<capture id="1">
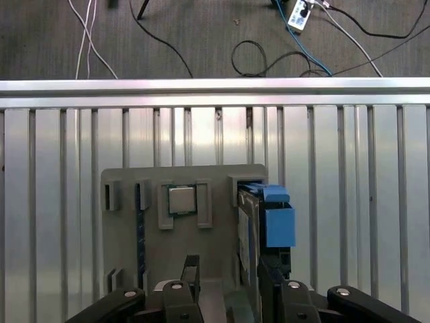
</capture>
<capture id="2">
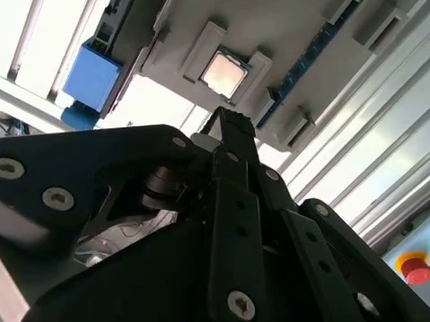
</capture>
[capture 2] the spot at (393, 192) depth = 0.402 m
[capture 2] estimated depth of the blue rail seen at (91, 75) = 0.165 m
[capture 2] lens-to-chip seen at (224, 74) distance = 0.311 m
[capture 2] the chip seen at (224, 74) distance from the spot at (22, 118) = 0.211 m
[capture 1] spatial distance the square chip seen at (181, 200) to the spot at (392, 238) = 0.277 m
